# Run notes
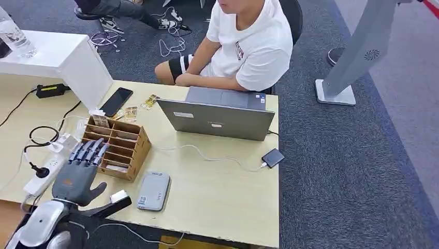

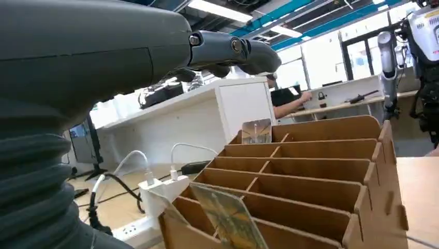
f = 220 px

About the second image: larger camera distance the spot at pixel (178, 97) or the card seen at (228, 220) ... the spot at pixel (178, 97)
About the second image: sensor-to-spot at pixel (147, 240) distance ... 30.9cm
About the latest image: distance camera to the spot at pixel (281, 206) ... 17.5cm
